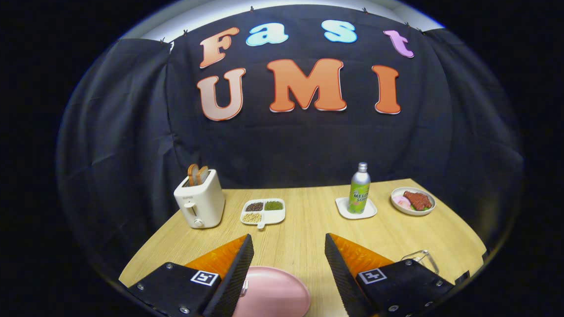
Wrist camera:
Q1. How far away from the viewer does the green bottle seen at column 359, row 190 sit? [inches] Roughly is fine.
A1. The green bottle seen at column 359, row 190 sits about 17 inches away.

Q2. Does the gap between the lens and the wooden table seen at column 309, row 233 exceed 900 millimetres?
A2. no

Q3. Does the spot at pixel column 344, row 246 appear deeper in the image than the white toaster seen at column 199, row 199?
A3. no

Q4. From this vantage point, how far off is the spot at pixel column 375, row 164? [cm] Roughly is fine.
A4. It's about 73 centimetres away.

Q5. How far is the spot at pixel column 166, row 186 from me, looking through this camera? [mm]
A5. The spot at pixel column 166, row 186 sits about 768 millimetres away.

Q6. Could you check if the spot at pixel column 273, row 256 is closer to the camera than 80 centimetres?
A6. yes

